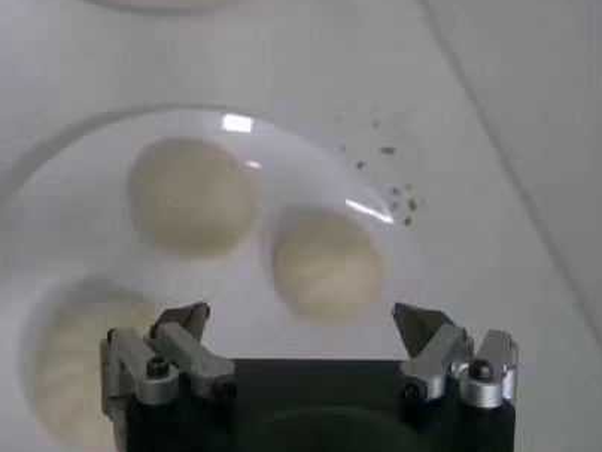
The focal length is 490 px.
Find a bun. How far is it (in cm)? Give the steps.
Pixel: (327, 263)
Edges: (287, 224), (363, 310)
Size in the image = sqrt((363 - 287)^2 + (310 - 224)^2) = 115 px
Physical size ≈ 8.7 cm
Depth = focal length * physical size / size in the image = 490 * 8.7 / 115 = 37.1 cm
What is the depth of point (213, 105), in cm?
39.9
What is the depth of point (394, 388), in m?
0.152
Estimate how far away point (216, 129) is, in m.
0.360
